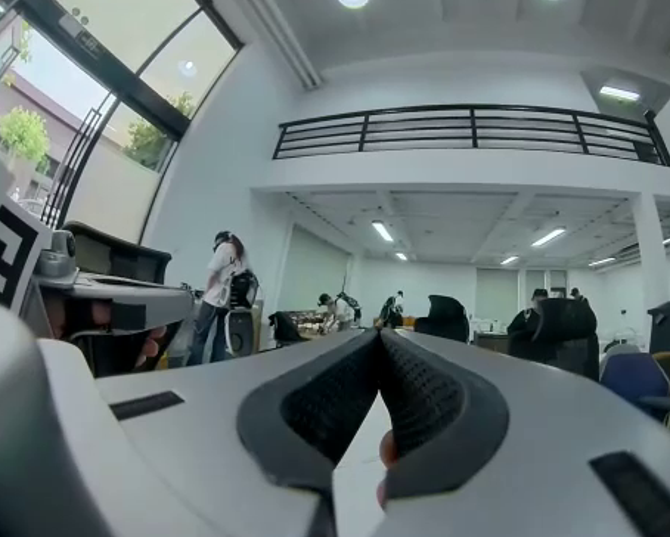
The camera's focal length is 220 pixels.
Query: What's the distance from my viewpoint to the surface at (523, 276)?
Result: 4.98 metres.
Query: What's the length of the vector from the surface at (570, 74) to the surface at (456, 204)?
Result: 3.06 metres.
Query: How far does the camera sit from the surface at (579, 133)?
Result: 1.37 metres.
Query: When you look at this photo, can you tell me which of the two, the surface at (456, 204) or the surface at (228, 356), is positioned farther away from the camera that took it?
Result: The surface at (456, 204).
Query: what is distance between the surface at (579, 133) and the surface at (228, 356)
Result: 4.62 metres.
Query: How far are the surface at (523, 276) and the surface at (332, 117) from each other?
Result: 6.37 metres.
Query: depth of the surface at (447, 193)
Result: 2.60 metres.
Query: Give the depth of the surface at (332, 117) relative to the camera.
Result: 2.91 metres.
